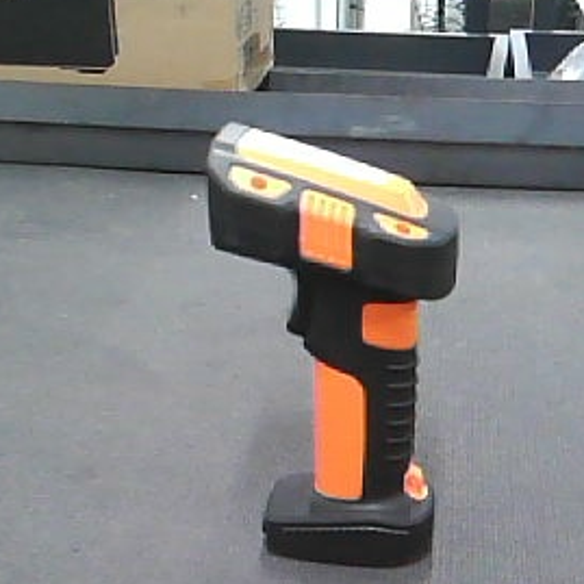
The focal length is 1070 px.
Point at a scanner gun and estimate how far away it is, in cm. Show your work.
Pixel: (348, 344)
Edge pixels: (303, 558), (337, 155)
Apparent span = √((337 − 303)² + (558 − 155)²) = 404 px
Actual span ≈ 18.0 cm
Distance = focal length × actual span / apparent span = 1070 × 18.0 / 404 = 47.7 cm
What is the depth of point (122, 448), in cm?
57.2
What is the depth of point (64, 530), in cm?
50.4
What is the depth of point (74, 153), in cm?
102.1
